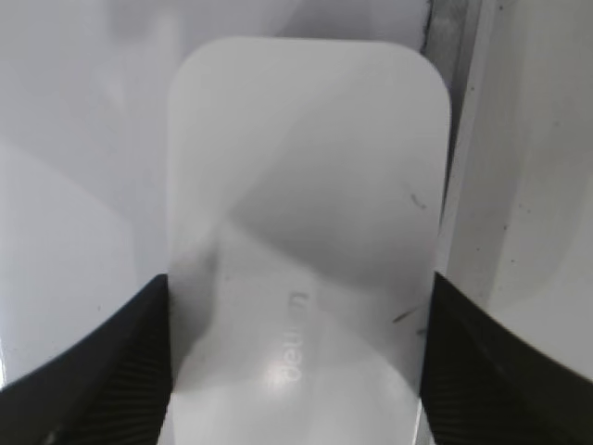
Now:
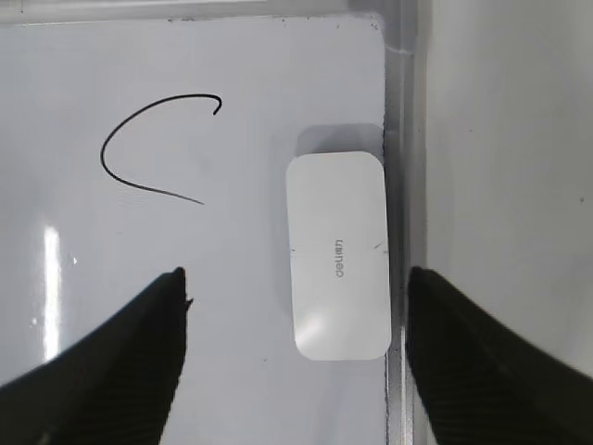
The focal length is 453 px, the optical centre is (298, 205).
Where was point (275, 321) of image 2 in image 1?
hidden
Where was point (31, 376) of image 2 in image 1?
on the gripper
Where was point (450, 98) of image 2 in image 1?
out of view
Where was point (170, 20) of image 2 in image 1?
out of view
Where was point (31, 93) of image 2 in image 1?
out of view
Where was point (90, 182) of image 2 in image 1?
out of view
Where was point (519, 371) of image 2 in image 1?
on the gripper
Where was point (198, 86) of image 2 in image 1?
out of view
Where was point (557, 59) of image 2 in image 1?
out of view
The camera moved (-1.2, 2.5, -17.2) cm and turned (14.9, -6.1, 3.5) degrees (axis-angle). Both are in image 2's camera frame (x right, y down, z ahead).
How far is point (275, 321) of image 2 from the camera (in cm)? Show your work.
Match in image 1: hidden, so can't triangulate
Estimated depth ≈ 31.4 cm
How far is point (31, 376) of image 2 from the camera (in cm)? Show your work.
Match in image 1: it moves with the camera, so can't triangulate
Estimated depth ≈ 7.3 cm
